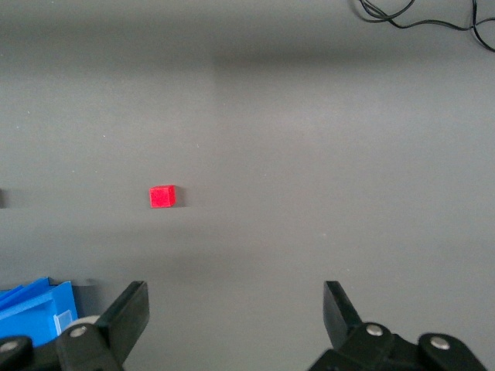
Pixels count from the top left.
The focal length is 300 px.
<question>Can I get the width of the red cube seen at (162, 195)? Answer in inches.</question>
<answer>roughly 1.8 inches</answer>
